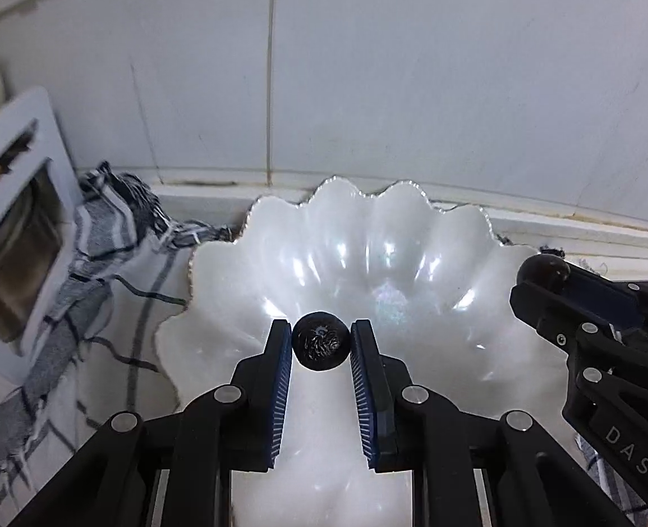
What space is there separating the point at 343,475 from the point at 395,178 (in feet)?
0.804

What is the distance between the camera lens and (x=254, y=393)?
85 millimetres

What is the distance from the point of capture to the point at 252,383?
0.090m

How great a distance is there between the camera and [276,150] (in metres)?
0.278

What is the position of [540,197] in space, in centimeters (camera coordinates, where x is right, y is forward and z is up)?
(23.5, 31.6, 6.7)

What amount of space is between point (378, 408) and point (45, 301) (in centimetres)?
28.2

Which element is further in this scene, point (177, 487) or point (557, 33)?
point (557, 33)

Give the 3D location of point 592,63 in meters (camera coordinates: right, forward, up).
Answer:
(0.235, 0.192, 0.168)

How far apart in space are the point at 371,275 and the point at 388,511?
0.185 meters

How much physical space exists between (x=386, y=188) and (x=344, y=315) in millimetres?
112

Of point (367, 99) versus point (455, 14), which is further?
point (367, 99)

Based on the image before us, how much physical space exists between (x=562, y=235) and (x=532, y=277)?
26.4 centimetres

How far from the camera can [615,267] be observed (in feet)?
1.150

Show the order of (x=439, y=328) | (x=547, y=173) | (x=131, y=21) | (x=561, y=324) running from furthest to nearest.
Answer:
(x=547, y=173) → (x=439, y=328) → (x=131, y=21) → (x=561, y=324)

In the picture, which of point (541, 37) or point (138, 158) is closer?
point (541, 37)

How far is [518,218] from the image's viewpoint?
32.2 centimetres

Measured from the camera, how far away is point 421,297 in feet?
0.936

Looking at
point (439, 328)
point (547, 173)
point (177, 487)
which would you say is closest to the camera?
point (177, 487)

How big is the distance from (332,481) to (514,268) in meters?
0.215

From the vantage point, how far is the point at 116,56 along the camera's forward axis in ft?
0.647

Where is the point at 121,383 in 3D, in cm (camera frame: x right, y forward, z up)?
(-15.0, 21.4, -9.2)

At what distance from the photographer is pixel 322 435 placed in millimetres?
208

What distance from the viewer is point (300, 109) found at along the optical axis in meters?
0.249
